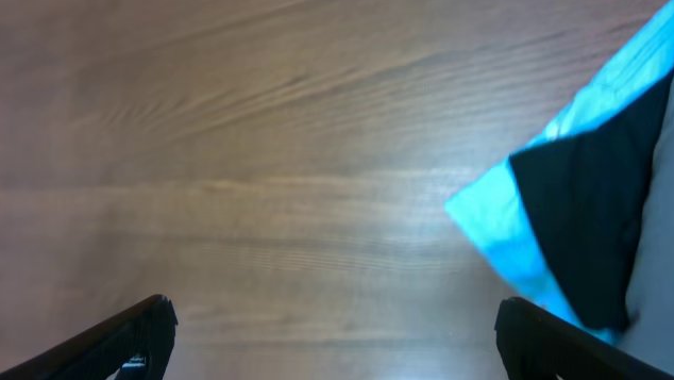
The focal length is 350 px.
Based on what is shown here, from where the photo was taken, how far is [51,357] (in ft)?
0.20

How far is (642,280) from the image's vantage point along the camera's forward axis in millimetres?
245

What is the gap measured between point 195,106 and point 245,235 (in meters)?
0.19

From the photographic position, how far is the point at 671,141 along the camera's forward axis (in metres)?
0.26

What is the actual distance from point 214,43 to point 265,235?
10.65 inches

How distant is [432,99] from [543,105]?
0.10m

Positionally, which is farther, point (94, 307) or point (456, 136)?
point (94, 307)

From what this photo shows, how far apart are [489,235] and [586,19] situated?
20.6 cm

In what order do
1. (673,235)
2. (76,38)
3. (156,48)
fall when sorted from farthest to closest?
(76,38)
(156,48)
(673,235)

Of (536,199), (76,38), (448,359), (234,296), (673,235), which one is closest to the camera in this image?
(673,235)

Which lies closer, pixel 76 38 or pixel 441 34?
pixel 441 34

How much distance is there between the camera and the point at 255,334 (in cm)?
41.4

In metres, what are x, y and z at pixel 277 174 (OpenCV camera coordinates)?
(-0.071, -0.019, 0.413)

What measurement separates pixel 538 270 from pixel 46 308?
737 millimetres

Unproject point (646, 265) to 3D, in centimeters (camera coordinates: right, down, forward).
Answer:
(21.9, 5.3, 24.3)

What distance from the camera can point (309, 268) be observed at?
1.281 ft

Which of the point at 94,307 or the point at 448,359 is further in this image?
the point at 94,307

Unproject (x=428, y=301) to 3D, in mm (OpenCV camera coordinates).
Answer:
(90, 109, 338)

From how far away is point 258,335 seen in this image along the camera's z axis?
412 mm

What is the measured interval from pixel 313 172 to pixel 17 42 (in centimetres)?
70.4

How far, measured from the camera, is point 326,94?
1.289 ft

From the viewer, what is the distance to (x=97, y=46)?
563 millimetres

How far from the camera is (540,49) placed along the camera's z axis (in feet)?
1.02
